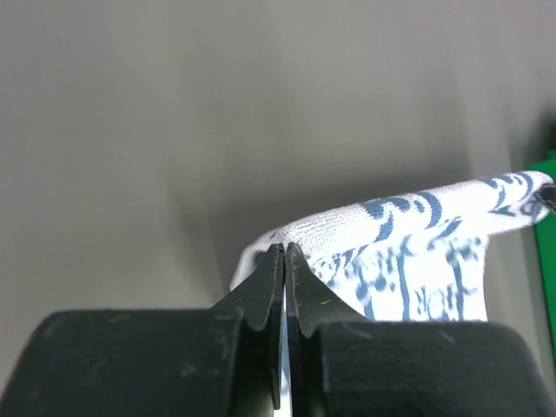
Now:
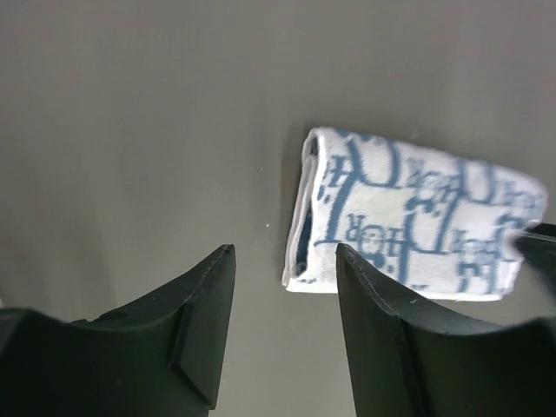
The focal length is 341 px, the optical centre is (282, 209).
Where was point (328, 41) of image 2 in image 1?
[252, 232]
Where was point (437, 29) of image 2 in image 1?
[360, 170]
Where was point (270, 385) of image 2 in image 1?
out of view
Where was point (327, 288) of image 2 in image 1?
out of view
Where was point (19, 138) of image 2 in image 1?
out of view
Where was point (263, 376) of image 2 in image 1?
out of view
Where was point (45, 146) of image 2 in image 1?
out of view
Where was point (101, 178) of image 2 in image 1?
out of view
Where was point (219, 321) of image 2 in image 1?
on the gripper
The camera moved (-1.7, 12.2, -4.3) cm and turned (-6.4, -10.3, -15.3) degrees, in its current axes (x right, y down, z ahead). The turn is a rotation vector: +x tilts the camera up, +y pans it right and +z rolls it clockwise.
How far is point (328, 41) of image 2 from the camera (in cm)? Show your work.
Match in image 1: (252, 232)
Lens distortion: small
Without the rotation = (252, 232) rotated by (6.4, 10.3, 15.3) degrees = (313, 194)
Disparity in y = 194 - 41 = 153 px
Pixels from centre = 194 - 209 = -15 px
Depth = (focal length · move down - pixels from centre · move ahead) / disparity = (341 · 12.2 - (-15) · (-4.3)) / 153 = (4160.2 - 64.5) / 153 = 4095.7 / 153 = 26.8 cm
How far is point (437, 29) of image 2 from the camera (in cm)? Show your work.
Match in image 1: (360, 170)
Lens distortion: small
Without the rotation = (360, 170) rotated by (6.4, 10.3, 15.3) degrees = (443, 160)
Disparity in y = 160 - 29 = 131 px
Pixels from centre = 160 - 209 = -49 px
Depth = (focal length · move down - pixels from centre · move ahead) / disparity = (341 · 12.2 - (-49) · (-4.3)) / 131 = (4160.2 - 210.7) / 131 = 3949.5 / 131 = 30.1 cm
